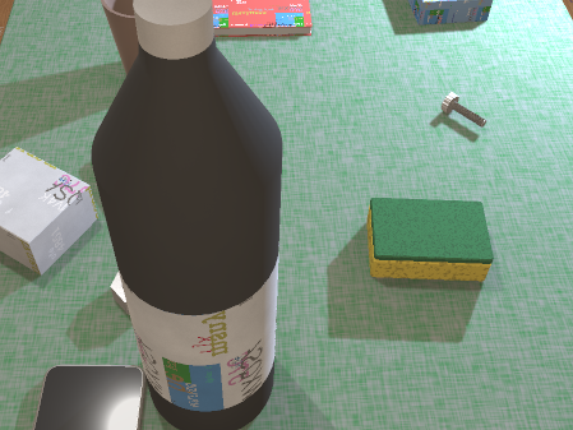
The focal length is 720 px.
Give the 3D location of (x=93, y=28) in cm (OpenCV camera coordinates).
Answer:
(-20.5, -19.8, 75.4)

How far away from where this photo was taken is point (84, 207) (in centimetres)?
57.1

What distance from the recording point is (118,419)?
0.483 meters

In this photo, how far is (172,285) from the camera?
1.130 feet

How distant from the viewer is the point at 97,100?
686 millimetres

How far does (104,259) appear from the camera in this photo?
0.571 metres

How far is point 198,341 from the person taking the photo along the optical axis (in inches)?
15.17

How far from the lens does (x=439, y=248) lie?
55.1cm

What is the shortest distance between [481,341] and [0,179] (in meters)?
0.388

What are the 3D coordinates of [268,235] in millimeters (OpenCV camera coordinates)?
(-9, 10, 350)

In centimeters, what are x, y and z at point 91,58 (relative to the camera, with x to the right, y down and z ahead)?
(-19.9, -16.0, 72.4)

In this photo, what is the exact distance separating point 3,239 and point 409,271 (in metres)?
0.312

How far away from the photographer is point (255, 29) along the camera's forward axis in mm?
749

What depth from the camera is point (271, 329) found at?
43.1 centimetres
